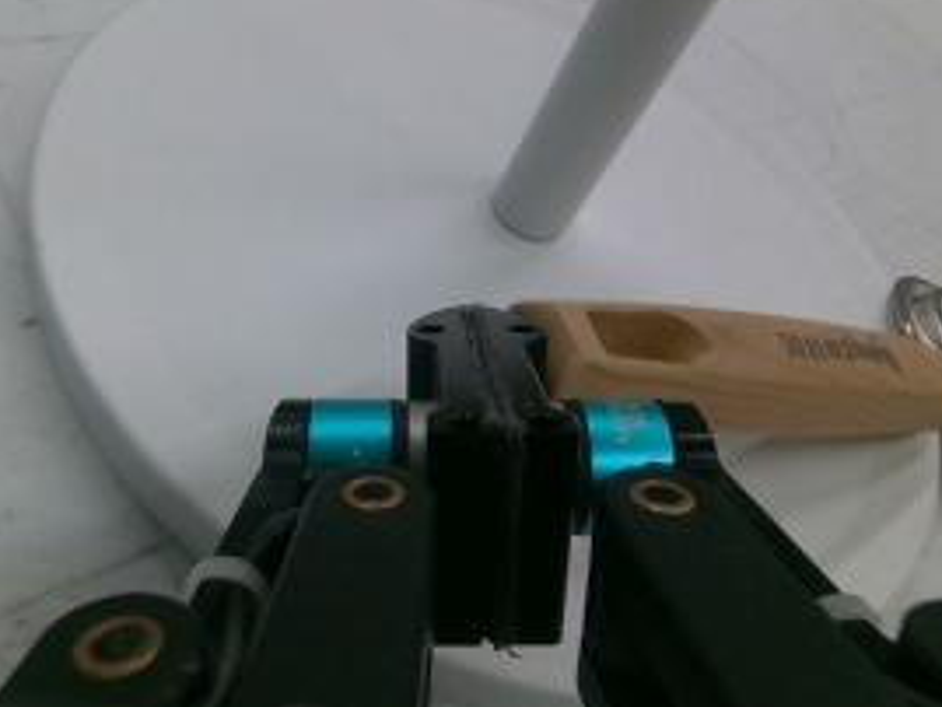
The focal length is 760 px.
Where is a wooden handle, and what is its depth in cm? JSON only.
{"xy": [775, 372], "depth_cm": 12.2}
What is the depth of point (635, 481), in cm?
7.4
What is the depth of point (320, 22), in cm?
19.9
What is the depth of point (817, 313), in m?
0.187
